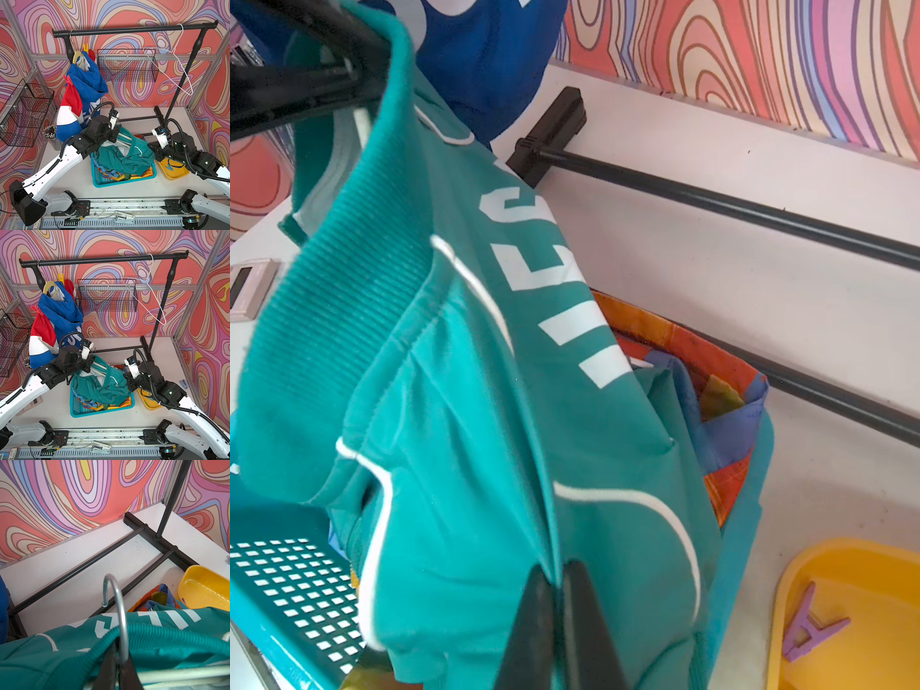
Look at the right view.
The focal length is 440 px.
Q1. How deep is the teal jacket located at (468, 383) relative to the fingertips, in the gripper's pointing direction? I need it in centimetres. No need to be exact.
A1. 4 centimetres forward.

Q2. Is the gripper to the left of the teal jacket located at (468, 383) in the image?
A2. No

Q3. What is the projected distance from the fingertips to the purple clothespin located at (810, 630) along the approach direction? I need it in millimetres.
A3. About 120 millimetres.

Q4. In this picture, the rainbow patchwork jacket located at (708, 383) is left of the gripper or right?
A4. For the rainbow patchwork jacket located at (708, 383), it's right.

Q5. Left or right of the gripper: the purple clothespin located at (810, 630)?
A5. I'm going with right.

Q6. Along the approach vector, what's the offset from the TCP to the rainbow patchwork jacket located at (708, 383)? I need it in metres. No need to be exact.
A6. The rainbow patchwork jacket located at (708, 383) is 0.17 metres ahead.

